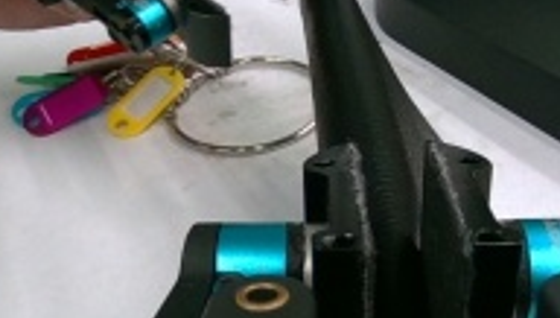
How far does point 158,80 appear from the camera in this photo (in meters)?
0.343

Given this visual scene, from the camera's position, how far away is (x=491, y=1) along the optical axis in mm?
411

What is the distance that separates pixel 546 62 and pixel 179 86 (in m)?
0.197

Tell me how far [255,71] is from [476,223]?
294mm

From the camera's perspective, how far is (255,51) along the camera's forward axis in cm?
39.0

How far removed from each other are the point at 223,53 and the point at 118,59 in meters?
0.159

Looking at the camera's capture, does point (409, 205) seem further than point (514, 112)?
No

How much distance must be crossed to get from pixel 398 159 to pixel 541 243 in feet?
0.203

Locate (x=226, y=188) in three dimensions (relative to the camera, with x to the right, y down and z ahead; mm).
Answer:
(-23, 13, 285)

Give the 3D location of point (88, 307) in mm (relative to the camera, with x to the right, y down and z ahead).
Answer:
(-70, 55, 236)

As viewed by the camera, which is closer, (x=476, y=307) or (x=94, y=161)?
(x=476, y=307)

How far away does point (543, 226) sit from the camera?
88 millimetres

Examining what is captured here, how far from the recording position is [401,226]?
0.119 metres

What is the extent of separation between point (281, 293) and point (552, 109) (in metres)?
0.242

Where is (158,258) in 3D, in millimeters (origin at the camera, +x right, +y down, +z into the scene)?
(-47, 40, 253)

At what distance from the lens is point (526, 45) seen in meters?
0.360

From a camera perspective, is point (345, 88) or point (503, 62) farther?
point (503, 62)

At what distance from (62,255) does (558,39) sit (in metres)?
0.288

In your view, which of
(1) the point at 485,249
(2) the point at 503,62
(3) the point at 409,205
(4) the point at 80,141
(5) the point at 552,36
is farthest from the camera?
(5) the point at 552,36

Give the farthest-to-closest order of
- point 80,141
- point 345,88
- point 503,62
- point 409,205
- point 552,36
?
point 552,36 > point 80,141 > point 503,62 > point 345,88 > point 409,205

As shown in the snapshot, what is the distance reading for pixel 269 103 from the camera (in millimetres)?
339

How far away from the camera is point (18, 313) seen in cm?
23.9

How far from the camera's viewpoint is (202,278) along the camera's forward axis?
0.087 m
